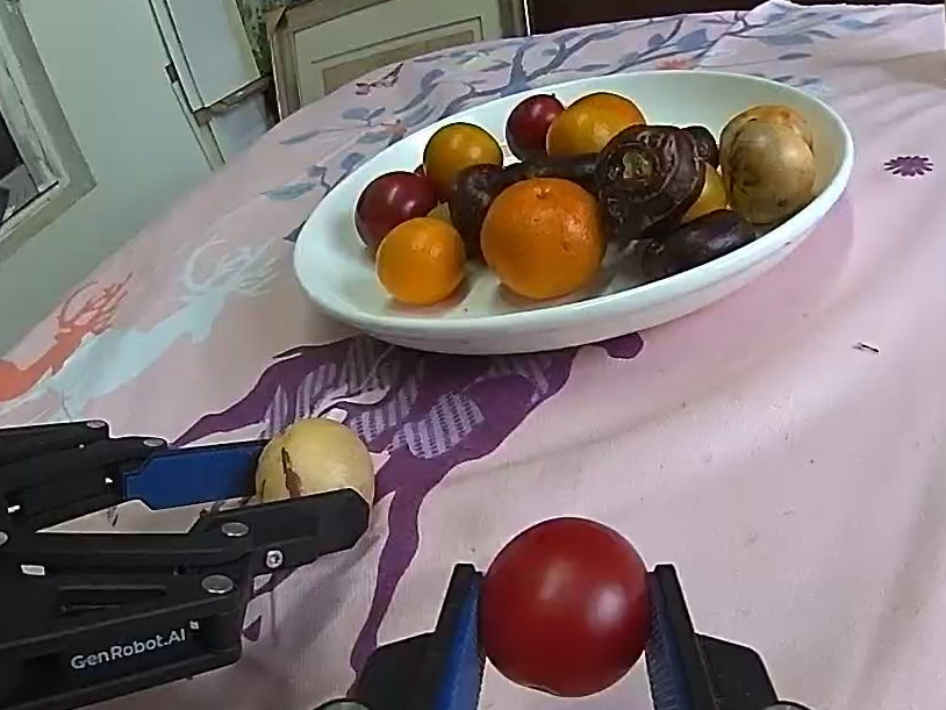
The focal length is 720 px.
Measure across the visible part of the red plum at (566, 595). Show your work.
True size ≈ 2.9 cm
Edge pixels: (566, 517), (566, 696)
Size in the image = 696 − 517 = 179 px
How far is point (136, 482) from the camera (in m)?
0.189
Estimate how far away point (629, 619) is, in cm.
10.8
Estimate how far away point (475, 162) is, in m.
0.314
